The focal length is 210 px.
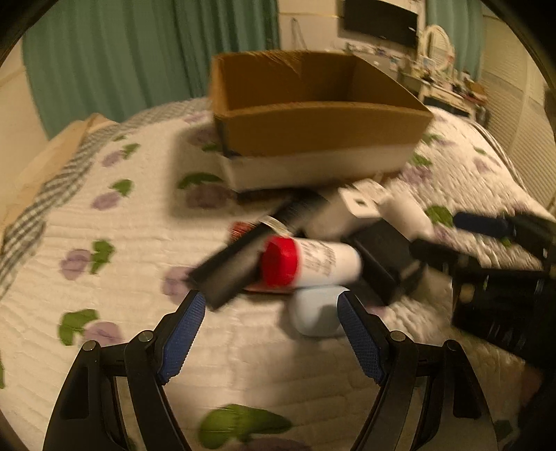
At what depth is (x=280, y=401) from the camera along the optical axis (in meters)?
0.099

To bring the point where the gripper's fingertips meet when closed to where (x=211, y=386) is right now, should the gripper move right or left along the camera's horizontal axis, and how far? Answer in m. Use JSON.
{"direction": "left", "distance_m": 0.035}

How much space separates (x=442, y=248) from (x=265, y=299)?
0.129 metres

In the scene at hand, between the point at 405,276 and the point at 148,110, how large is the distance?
1.957 feet

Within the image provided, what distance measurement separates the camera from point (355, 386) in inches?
3.99

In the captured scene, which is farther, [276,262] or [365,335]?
[276,262]

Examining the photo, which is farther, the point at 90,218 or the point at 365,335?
the point at 90,218

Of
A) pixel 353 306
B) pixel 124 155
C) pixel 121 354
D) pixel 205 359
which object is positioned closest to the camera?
pixel 121 354

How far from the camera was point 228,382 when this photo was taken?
0.108 m

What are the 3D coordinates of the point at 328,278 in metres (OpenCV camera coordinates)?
(0.043, 0.030, 0.149)

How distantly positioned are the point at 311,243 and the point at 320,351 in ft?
0.247

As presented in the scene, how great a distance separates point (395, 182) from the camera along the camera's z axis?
23.4cm

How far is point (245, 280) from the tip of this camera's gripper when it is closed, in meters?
0.033

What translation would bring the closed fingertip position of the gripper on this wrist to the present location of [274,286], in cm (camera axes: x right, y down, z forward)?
(0.4, -0.2, 1.2)

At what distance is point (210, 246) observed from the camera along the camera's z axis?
0.190 meters

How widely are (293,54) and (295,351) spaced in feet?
1.132

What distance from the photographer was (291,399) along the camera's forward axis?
0.100 metres

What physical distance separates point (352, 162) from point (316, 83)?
18.8cm

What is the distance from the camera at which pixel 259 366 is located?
11.7 cm

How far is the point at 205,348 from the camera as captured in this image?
0.126 metres

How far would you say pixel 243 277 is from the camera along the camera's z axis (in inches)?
6.18

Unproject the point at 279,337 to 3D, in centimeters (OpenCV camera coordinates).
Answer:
(0.7, 6.8, 13.3)

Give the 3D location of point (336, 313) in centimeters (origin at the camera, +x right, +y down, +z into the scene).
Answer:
(4.4, 4.9, 12.8)

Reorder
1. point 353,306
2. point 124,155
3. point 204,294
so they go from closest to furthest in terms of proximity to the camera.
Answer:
point 353,306
point 204,294
point 124,155

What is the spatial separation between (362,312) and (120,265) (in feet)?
0.653

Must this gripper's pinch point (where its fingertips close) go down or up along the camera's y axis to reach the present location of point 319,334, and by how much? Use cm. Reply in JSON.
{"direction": "down", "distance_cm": 2.8}
